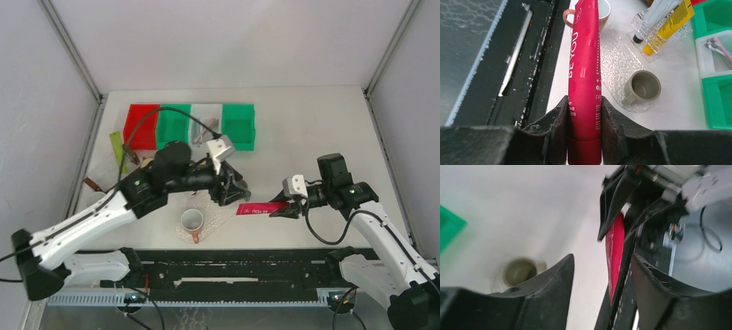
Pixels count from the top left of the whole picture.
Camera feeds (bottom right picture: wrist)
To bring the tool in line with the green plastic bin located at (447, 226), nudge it left.
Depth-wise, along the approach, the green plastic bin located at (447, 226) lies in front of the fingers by 0.15 m.
